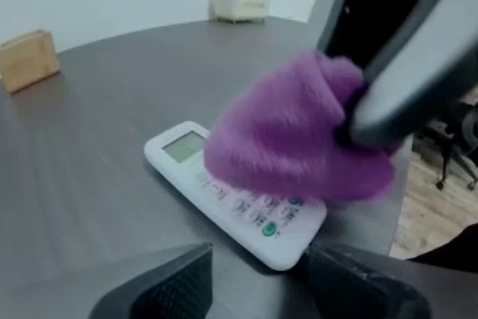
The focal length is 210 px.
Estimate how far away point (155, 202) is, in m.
0.130
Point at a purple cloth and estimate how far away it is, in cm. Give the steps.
Location: (272, 142)
Edges: (296, 195), (309, 51)
Size in the image = √((309 - 296)² + (195 - 51)²) = 145 px
Physical size ≈ 5.1 cm
Depth = focal length × physical size / size in the image = 210 × 5.1 / 145 = 7.4 cm
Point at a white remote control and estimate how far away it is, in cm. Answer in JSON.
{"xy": [275, 227], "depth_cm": 10.2}
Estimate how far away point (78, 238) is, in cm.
10.0
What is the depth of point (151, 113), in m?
0.212
